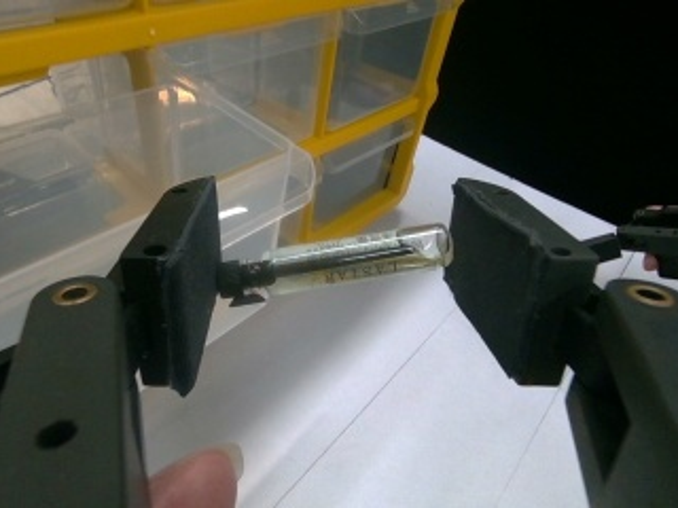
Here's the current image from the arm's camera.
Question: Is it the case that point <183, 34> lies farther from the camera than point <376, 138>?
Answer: no

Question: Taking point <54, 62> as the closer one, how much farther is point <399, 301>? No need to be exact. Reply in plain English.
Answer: That's about 9 in.

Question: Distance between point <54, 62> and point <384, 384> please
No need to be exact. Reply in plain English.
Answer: It comes to 10 in.

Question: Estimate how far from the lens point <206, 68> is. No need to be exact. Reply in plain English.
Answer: Its depth is about 8 in.

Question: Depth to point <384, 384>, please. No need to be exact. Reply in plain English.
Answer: Its depth is about 13 in.

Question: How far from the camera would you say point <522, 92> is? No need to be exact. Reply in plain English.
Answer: Approximately 36 in.

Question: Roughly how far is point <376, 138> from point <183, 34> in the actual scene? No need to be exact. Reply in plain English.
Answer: I'd say 8 in.

